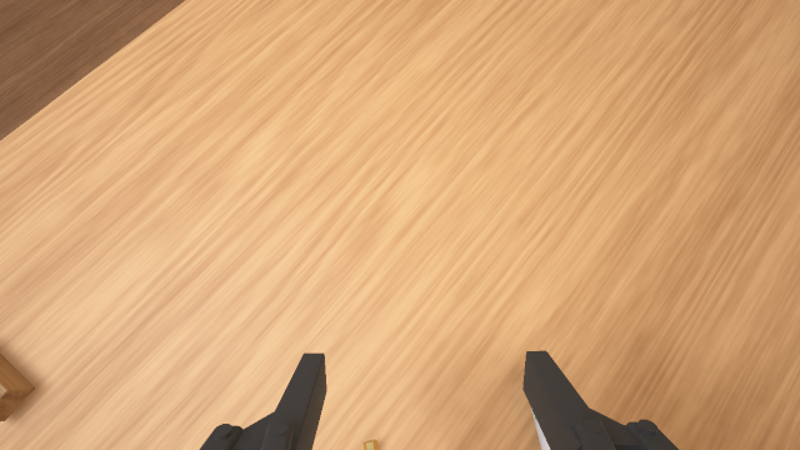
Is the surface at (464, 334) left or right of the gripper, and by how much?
3.3 centimetres to the right
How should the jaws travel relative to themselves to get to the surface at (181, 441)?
14.1 centimetres to the left; 9.8 centimetres down; 6.7 centimetres forward
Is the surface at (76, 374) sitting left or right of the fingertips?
left
